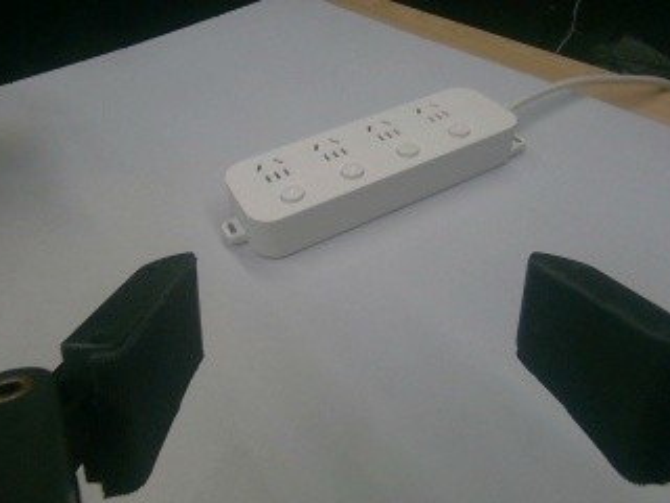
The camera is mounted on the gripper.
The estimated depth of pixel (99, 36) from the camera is 542 millimetres.
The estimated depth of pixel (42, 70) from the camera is 519 millimetres.
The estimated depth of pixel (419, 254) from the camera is 281 millimetres.
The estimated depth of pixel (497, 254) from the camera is 280 millimetres.
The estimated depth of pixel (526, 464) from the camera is 197 millimetres.
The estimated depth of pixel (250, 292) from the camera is 265 millimetres.
